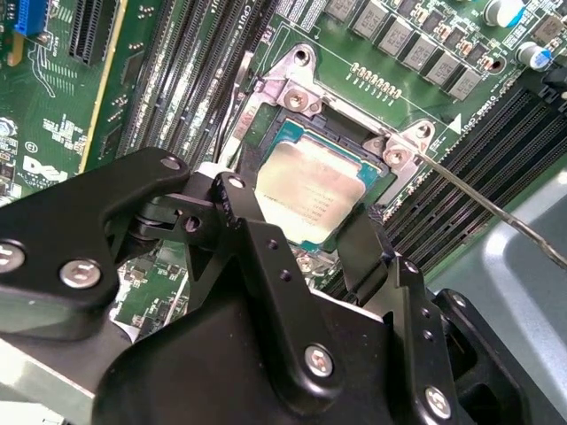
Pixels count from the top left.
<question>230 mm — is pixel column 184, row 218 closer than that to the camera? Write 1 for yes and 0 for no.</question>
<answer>1</answer>
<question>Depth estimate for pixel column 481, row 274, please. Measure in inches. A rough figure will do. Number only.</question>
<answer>6</answer>
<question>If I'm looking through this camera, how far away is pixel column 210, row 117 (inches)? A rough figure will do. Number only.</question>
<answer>5</answer>
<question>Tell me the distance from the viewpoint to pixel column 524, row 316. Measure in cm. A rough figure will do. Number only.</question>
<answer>14</answer>
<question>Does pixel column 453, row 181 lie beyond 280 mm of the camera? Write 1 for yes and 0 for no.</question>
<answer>0</answer>
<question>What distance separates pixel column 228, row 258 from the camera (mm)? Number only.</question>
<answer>93</answer>
